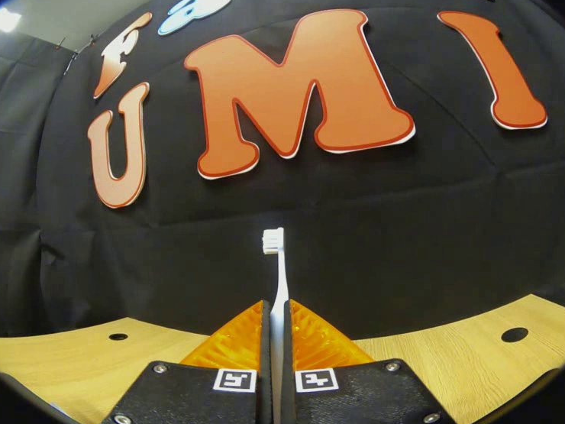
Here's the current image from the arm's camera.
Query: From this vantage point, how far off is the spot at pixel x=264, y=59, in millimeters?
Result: Approx. 335 millimeters
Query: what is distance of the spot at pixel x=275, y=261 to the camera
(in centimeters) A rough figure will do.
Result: Approx. 41 centimeters
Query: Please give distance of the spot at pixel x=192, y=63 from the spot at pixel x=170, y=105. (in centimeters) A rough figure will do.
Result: Approx. 11 centimeters
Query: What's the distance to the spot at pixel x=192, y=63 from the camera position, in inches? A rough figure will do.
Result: Approx. 15 inches
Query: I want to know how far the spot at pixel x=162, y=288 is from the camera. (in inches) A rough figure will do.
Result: Approx. 20 inches
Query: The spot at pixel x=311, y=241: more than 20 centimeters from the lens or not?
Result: Yes
